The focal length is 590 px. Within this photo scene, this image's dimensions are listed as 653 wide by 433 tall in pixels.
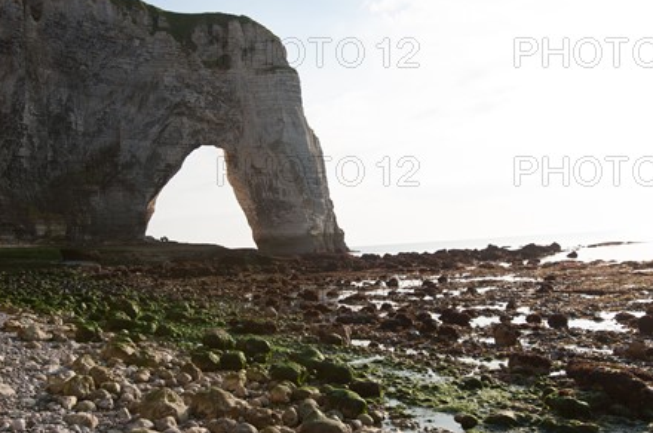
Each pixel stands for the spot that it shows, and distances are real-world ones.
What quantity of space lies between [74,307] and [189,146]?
119ft

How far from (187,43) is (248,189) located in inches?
581

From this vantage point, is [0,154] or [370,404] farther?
[0,154]

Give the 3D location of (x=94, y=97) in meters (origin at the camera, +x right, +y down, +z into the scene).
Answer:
(-19.71, -10.18, 51.43)

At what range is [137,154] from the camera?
52.7m

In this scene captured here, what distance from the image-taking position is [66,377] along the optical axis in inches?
385

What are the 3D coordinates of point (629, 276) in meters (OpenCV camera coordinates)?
(18.77, 3.72, 35.46)

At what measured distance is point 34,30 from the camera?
48758mm

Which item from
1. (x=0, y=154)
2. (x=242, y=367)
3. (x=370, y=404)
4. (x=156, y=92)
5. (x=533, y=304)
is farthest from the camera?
(x=156, y=92)

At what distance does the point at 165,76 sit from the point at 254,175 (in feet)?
39.7

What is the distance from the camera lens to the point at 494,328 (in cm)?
1680

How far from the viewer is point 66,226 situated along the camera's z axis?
49.0 metres

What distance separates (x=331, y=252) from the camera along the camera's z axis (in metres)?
62.2

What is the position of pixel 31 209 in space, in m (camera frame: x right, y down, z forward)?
(-22.53, -0.52, 46.71)

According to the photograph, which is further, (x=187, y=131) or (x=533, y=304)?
(x=187, y=131)

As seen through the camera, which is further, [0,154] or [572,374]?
[0,154]

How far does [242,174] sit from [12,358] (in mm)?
47498

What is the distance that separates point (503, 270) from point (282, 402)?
3767cm

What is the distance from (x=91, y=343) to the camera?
555 inches

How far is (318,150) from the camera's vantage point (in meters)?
65.8

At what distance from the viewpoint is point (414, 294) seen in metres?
29.0

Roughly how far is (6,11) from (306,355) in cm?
4598

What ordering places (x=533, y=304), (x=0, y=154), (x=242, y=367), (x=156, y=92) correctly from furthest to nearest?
1. (x=156, y=92)
2. (x=0, y=154)
3. (x=533, y=304)
4. (x=242, y=367)
